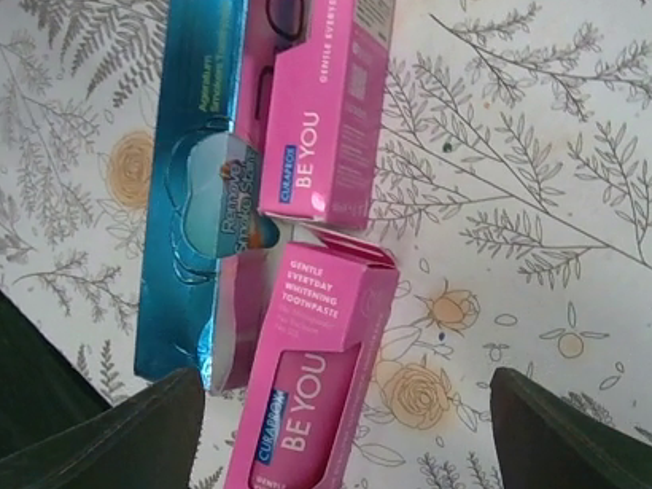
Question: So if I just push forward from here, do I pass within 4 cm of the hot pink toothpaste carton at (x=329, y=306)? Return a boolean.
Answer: False

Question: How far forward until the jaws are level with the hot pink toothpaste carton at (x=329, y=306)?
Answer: 7.1 cm

